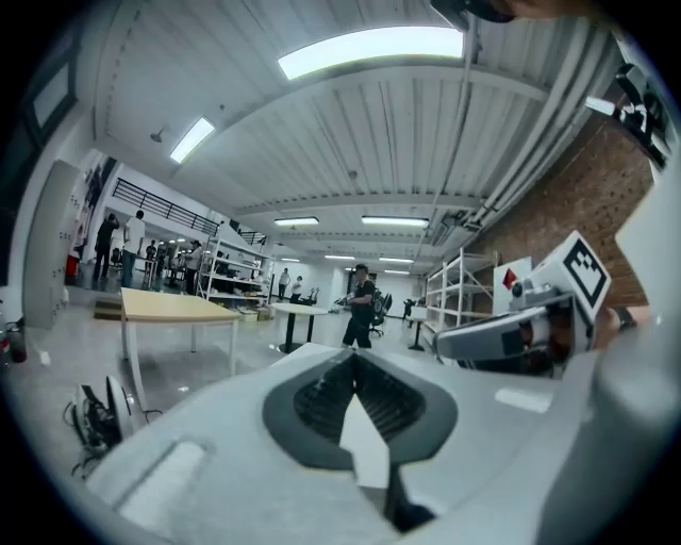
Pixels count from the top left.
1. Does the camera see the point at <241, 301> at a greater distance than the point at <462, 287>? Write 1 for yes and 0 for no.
1
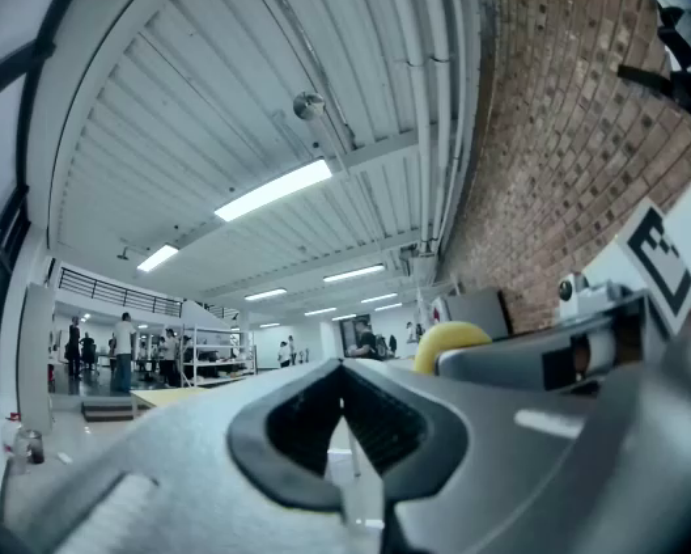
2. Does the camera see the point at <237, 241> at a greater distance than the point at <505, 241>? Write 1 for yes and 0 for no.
1
